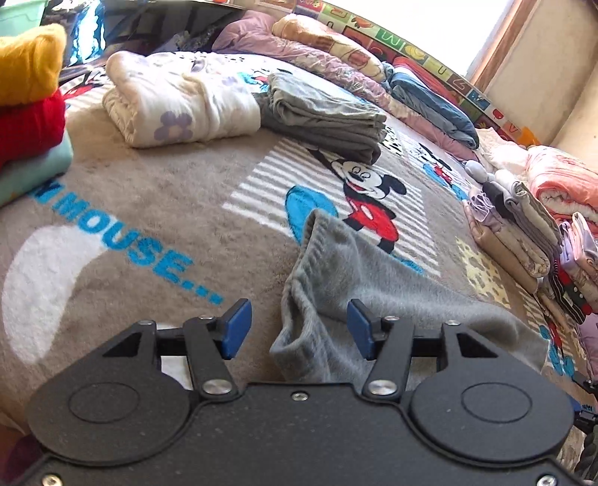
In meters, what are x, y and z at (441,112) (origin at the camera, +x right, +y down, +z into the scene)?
(0.683, -0.619, 1.113)

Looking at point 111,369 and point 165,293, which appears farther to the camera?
point 165,293

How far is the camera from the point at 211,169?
31.9 cm

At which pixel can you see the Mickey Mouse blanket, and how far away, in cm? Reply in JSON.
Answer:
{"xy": [156, 202], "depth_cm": 24.7}

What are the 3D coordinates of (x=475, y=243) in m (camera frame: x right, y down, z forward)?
(0.380, 0.005, 0.516)

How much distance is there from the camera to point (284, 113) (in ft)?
1.38

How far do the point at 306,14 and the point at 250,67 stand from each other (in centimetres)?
92.1

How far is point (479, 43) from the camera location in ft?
3.94

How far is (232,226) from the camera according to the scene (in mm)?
269

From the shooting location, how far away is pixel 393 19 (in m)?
1.23

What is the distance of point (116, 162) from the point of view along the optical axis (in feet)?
0.84

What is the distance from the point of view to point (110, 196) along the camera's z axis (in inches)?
8.82

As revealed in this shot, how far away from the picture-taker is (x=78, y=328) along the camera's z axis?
0.460ft

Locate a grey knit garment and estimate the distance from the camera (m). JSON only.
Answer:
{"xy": [359, 283], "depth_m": 0.262}

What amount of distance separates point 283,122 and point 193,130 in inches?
6.50

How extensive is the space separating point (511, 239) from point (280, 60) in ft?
3.71

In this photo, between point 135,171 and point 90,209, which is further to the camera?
point 135,171

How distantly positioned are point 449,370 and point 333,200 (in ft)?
1.09

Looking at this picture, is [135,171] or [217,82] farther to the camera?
[217,82]
